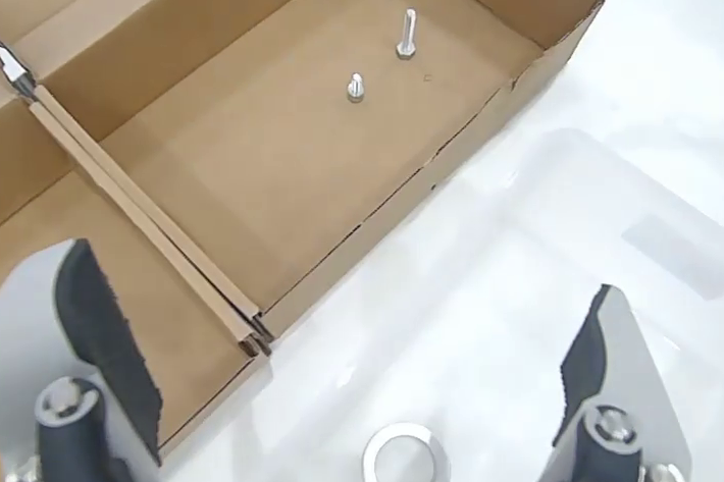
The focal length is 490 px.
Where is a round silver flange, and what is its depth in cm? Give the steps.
Location: (403, 466)
Opposite edges: (362, 469), (450, 469)
Apparent size = 450 - 362 = 88 px
Physical size: about 5.2 cm
Distance from the camera = focal length * physical size / apparent size = 490 * 5.2 / 88 = 29.0 cm
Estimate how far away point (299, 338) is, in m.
0.310
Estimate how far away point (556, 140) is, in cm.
36.3
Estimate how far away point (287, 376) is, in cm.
30.3
